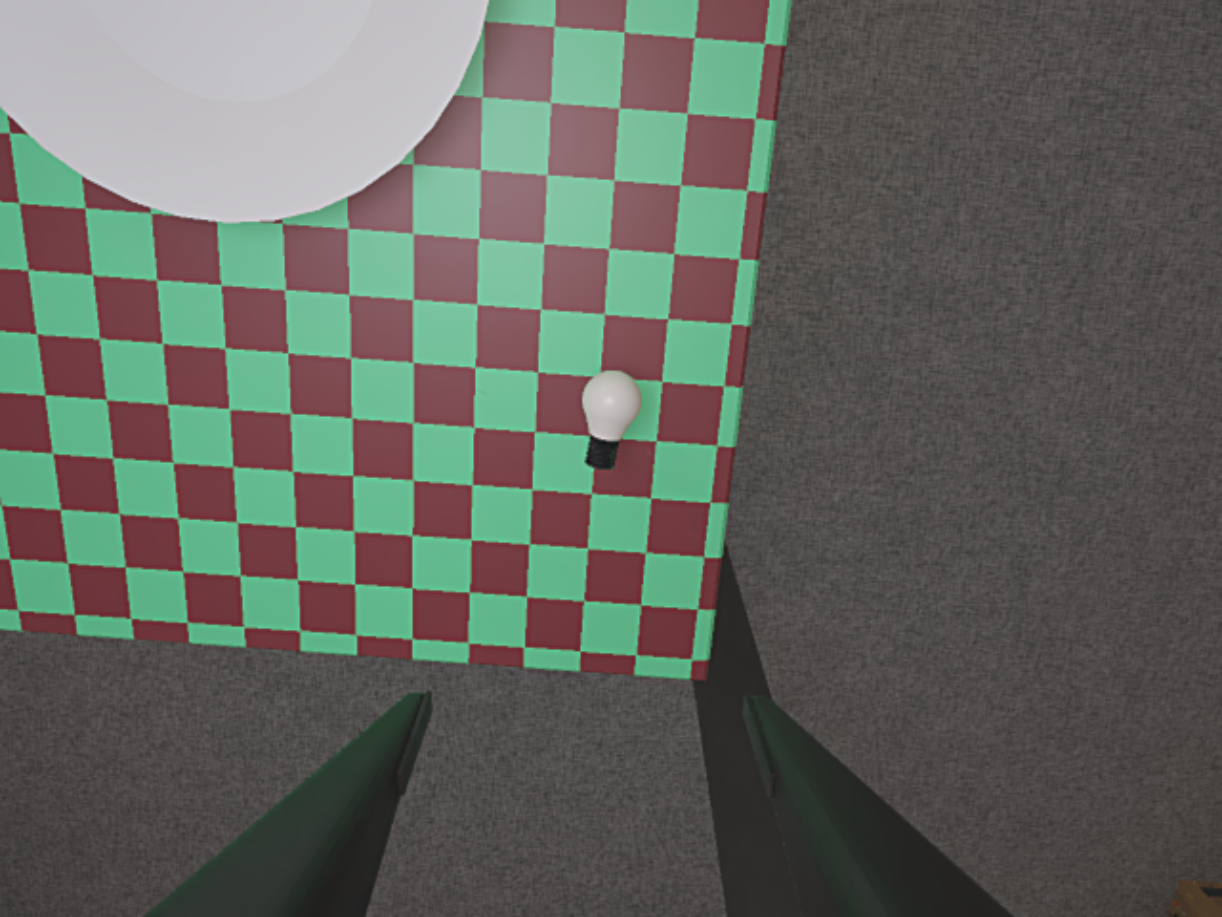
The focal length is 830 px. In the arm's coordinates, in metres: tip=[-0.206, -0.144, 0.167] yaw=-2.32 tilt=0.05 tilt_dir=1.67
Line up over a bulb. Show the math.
Bulb: pixel (610, 415)
Going straight down, the gripper lands at: (605, 446)
Error right in the picture ≈ 0.001 m
Error up in the picture ≈ 0.016 m
Picture right, in the arm's axes = (cos(yaw), sin(yaw)) = (cos(-2.32), sin(-2.32)) = (-0.681, -0.732)
Picture up, in the arm's axes = (-sin(yaw), cos(yaw)) = (0.732, -0.681)
Move = error right × picture right + error up × picture up = 0.001 × (-0.681, -0.732) + 0.016 × (0.732, -0.681) = (0.011, -0.012) m
New position = tip + move = (-0.206, -0.144) + (0.011, -0.012) = (-0.195, -0.156) m
Length of the move = √(0.011² + (-0.012)²) = 0.016 m
Lined up before the move (within 0.02 m)? 0.016 < 0.02, so yes
